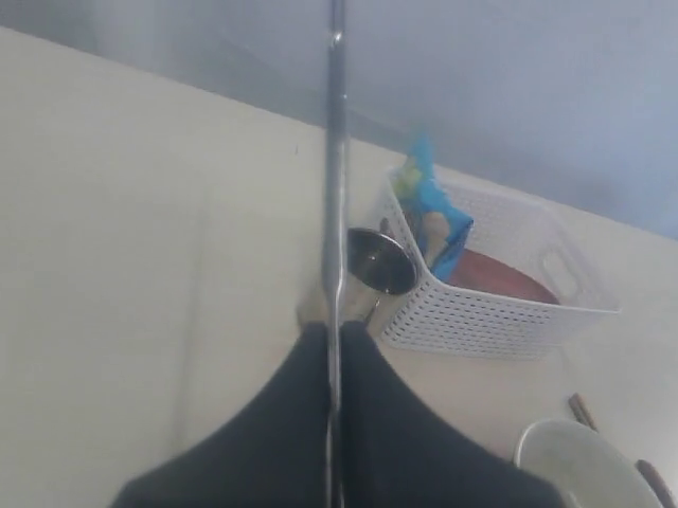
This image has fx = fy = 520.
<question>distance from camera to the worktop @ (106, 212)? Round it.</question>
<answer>42 cm</answer>
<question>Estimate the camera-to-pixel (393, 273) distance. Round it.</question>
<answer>40 cm</answer>
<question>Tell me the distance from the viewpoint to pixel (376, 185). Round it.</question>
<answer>63 cm</answer>
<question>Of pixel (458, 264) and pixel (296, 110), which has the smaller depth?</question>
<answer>pixel (458, 264)</answer>
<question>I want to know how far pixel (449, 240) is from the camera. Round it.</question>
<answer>42 cm</answer>
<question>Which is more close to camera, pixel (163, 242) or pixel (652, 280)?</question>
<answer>pixel (163, 242)</answer>
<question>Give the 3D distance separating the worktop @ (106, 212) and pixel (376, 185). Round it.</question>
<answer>32 cm</answer>
